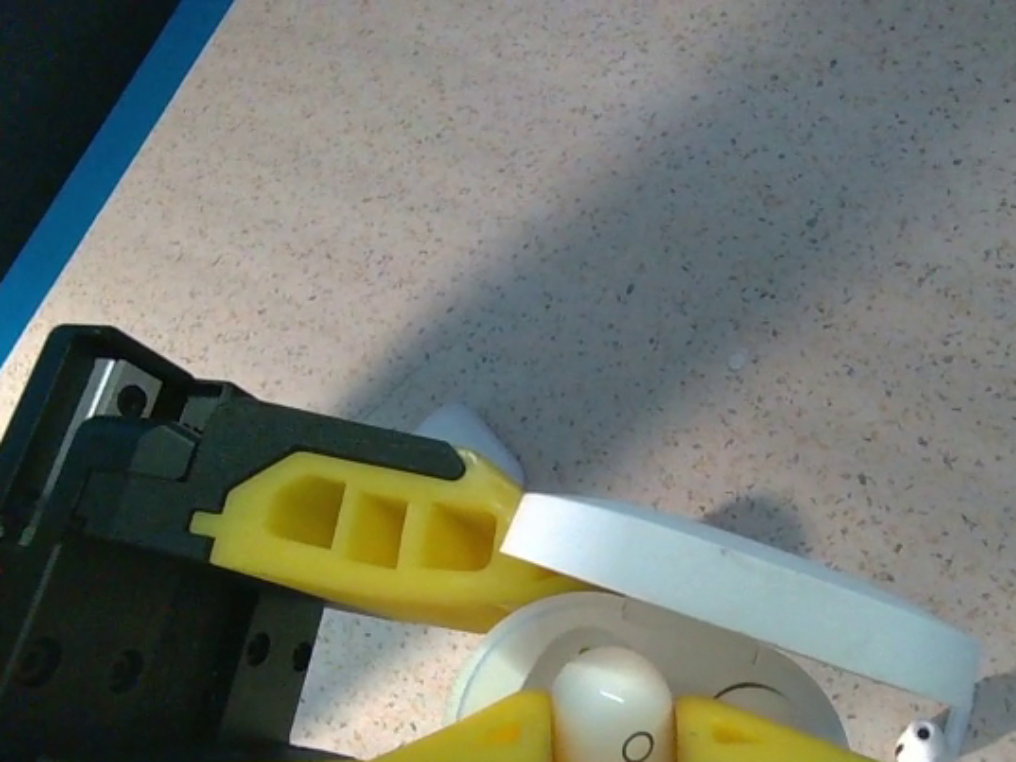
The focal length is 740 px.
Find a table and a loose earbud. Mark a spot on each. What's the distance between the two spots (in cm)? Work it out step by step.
Table: at (850, 227), depth ≈ 31.8 cm
Loose earbud: at (922, 745), depth ≈ 23.7 cm
Gap across the image ≈ 19.2 cm
Depth gap = 31.8 − 23.7 = 8.1 cm
Total distance = √(gap across the image² + depth gap²) = √(19.2² + 8.1²) = 20.8 cm
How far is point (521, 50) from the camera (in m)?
0.41
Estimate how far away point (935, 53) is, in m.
0.33
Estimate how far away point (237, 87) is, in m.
0.49
